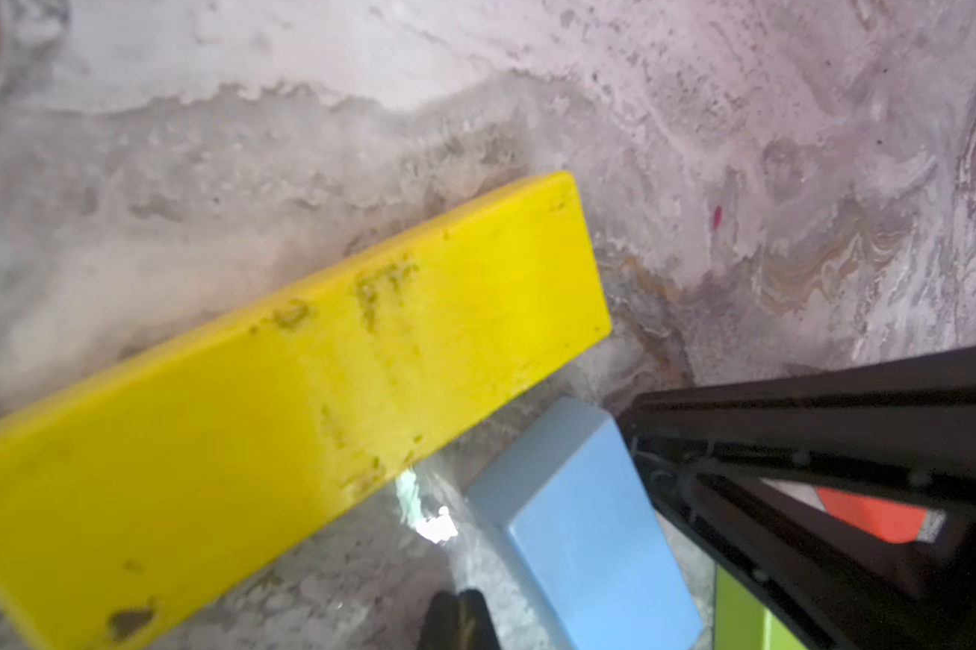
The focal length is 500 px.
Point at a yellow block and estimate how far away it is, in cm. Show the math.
Position in the image: (259, 425)
Opposite edges: (227, 314), (354, 505)
Span in the image = sqrt((354 - 227)^2 + (505 - 314)^2) = 229 px
Real span: about 2.9 cm
Depth = focal length * real span / span in the image = 500 * 2.9 / 229 = 6.3 cm
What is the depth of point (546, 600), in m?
0.090
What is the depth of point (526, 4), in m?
0.091
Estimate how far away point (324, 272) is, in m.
0.072
